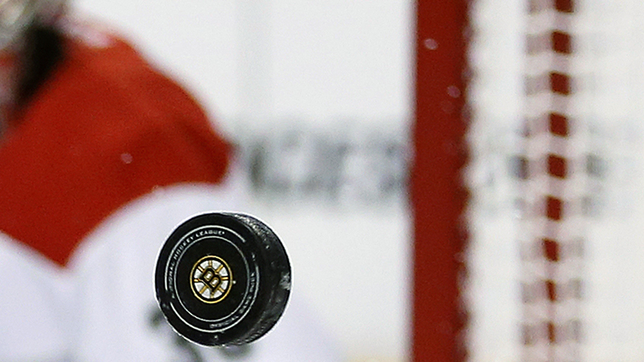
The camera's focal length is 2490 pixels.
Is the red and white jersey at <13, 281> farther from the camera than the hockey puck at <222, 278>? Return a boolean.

true

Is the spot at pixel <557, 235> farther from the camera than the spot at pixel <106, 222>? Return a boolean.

true

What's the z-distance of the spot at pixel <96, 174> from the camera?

approx. 243 centimeters

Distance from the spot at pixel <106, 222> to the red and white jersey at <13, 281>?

approx. 12 centimeters

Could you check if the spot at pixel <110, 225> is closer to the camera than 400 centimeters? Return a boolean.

true

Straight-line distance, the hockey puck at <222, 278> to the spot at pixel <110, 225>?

approx. 79 centimeters

